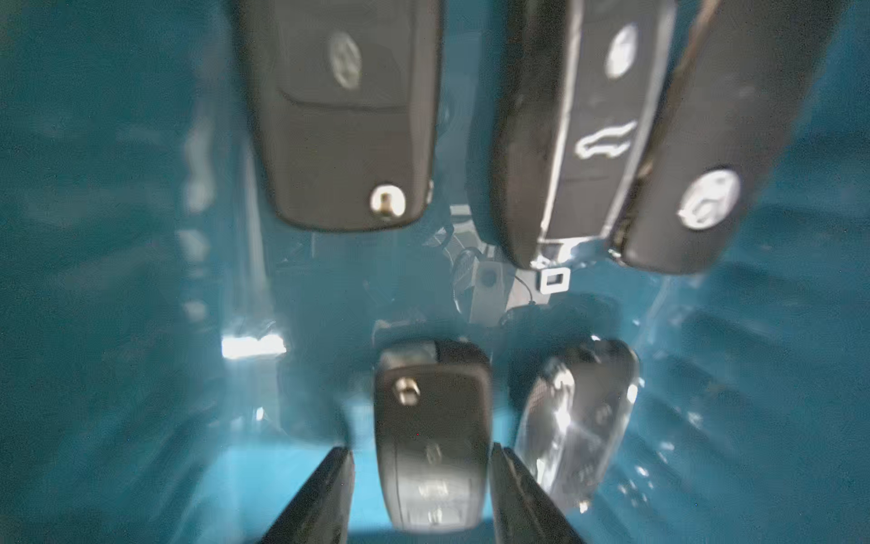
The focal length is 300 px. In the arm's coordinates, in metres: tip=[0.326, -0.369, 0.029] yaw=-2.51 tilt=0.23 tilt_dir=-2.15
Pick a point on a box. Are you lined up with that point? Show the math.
Box: at (254, 345)
Spot straight below the gripper: (423, 457)
Error right in the picture ≈ -0.044 m
Error up in the picture ≈ 0.038 m
Picture right, in the arm's axes = (cos(yaw), sin(yaw)) = (cos(-2.51), sin(-2.51)) = (-0.807, -0.590)
Picture up, in the arm's axes = (-sin(yaw), cos(yaw)) = (0.590, -0.807)
Move = error right · picture right + error up · picture up = -0.044 · (-0.807, -0.590) + 0.038 · (0.590, -0.807) = (0.058, -0.005) m
New position = tip + move = (0.326, -0.369) + (0.058, -0.005) = (0.384, -0.374) m
Distance to move = √(0.058² + (-0.005)²) = 0.058 m
Lined up (within 0.02 m)? 0.058 ≥ 0.02, so no
